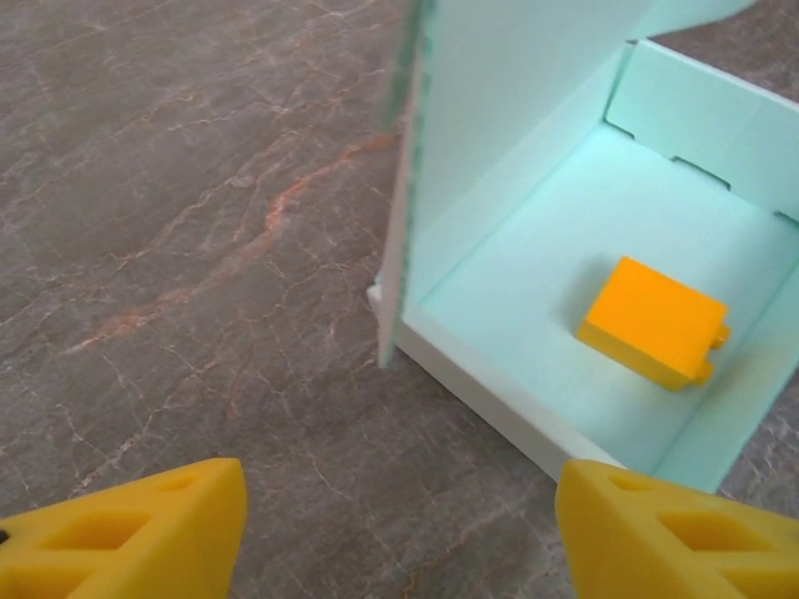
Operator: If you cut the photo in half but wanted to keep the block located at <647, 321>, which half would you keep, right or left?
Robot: right
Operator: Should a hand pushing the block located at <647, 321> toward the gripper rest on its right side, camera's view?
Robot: yes
